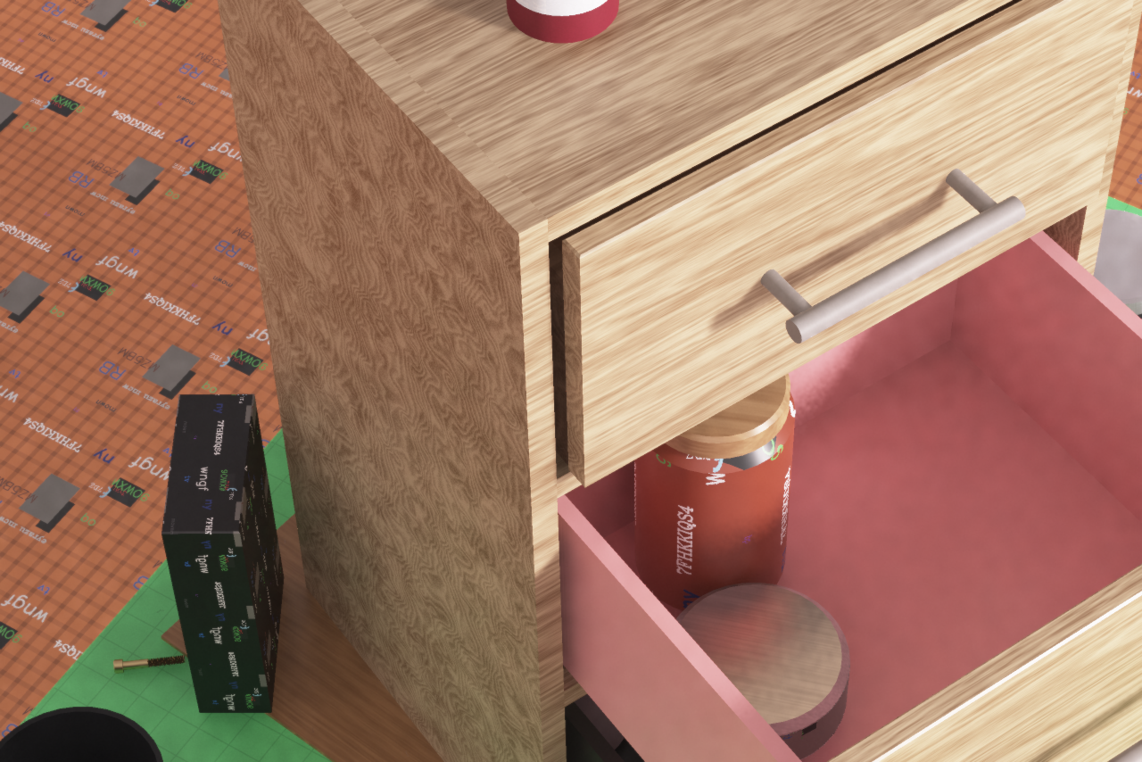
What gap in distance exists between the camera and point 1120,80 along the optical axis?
4.142ft

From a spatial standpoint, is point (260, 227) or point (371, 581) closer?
point (260, 227)

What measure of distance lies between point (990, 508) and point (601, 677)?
0.223 m

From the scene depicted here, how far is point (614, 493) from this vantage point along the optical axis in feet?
4.443

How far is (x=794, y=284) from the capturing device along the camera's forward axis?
1.188m

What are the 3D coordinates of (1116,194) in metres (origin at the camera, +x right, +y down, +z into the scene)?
(0.533, -0.183, 2.771)

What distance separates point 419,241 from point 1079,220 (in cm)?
34.3

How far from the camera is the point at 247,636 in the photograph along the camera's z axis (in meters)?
1.469

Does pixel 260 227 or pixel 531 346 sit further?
pixel 260 227

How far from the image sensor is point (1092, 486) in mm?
1390

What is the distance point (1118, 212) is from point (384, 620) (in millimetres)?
486

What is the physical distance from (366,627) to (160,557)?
3.374 feet

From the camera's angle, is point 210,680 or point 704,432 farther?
point 210,680

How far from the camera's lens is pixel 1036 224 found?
127.7cm

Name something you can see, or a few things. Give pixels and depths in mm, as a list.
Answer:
- bolt (145, 663): 1542 mm
- jar (717, 500): 1269 mm

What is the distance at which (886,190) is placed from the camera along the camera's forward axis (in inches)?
46.59

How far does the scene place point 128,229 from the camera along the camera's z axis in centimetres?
276.3

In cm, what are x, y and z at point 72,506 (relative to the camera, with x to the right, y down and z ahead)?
(-44.7, 11.3, 254.5)
